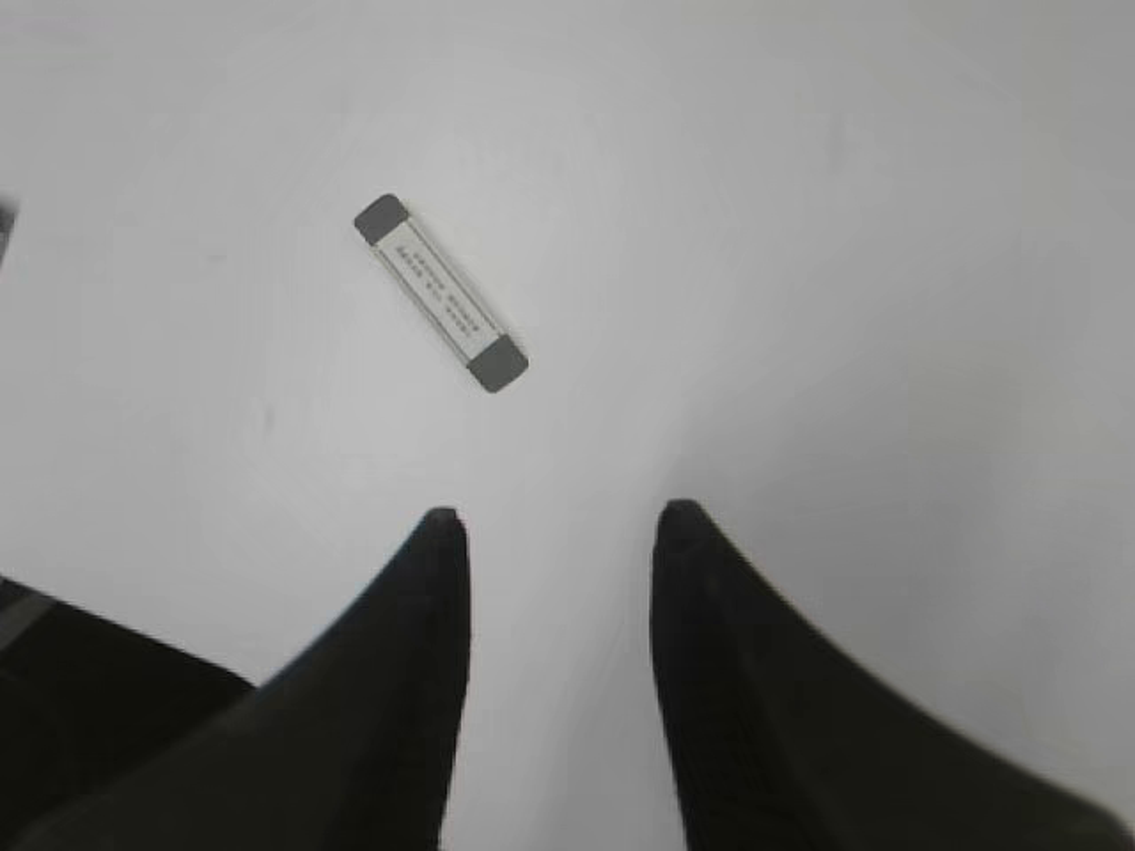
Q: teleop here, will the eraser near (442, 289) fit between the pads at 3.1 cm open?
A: yes
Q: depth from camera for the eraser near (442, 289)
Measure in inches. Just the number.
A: 9.5
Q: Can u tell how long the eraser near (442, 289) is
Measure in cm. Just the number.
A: 6.3
